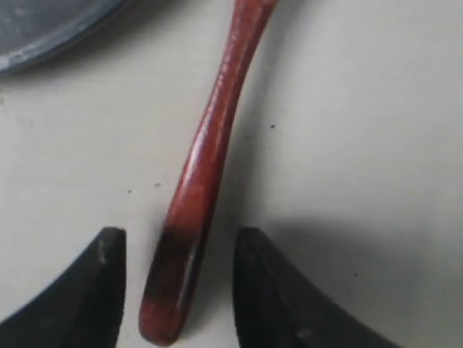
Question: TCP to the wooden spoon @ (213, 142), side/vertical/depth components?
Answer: right: 0.8 centimeters / up: 3.0 centimeters / forward: 0.9 centimeters

